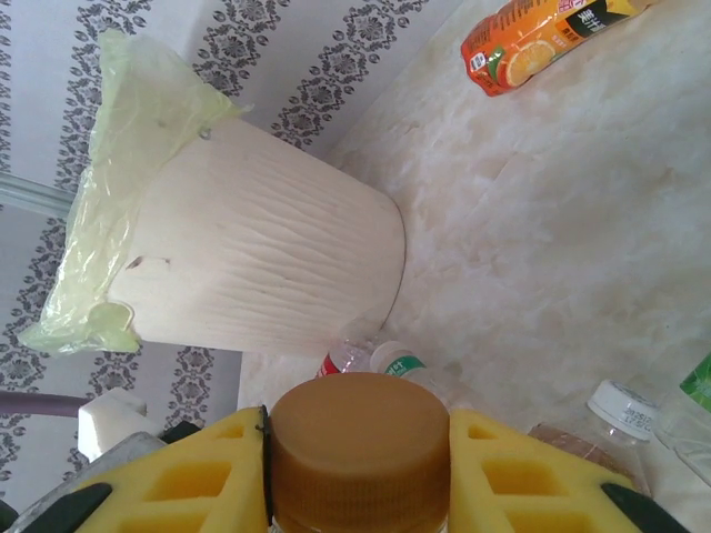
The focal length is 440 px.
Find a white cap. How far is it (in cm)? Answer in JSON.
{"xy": [613, 402], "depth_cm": 21.8}
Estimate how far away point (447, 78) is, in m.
0.49
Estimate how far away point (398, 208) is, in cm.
50.9
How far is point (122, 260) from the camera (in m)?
0.32
